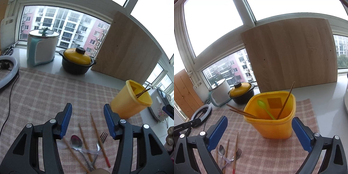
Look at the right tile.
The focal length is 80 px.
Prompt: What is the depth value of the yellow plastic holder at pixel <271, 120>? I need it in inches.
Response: 6.7 inches

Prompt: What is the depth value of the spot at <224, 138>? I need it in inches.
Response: 12.2 inches

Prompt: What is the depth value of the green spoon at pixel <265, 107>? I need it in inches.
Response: 11.3 inches

